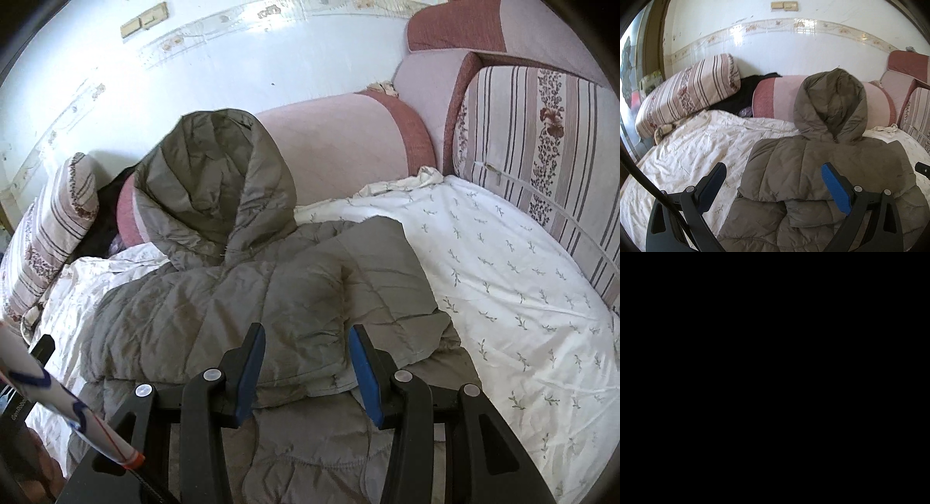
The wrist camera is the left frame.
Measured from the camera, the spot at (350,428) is 16 centimeters away.
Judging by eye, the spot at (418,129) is 45 centimeters from the camera.
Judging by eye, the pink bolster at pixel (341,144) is 44 centimeters from the camera.
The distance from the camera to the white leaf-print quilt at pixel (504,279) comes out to 25 centimeters.
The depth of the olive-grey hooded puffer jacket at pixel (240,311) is 23 centimeters.
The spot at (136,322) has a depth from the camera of 23 centimeters.
